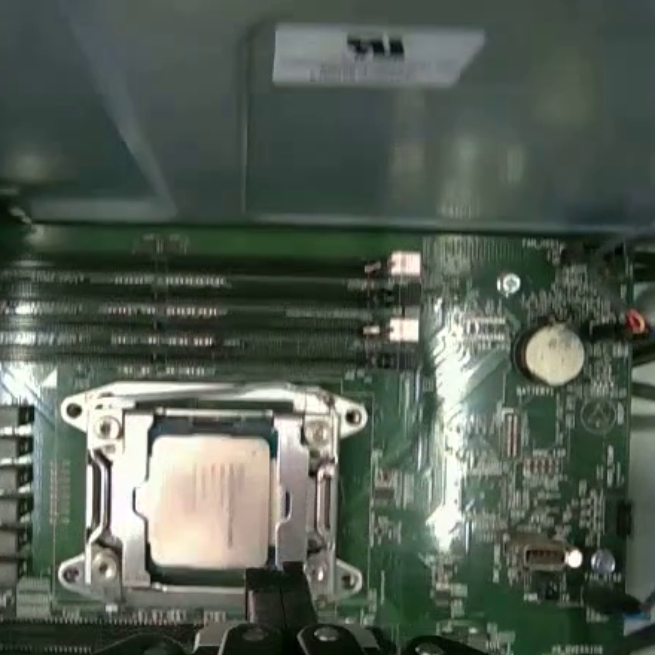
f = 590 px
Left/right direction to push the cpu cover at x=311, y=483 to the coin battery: right.
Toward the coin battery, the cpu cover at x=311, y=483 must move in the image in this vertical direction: up.
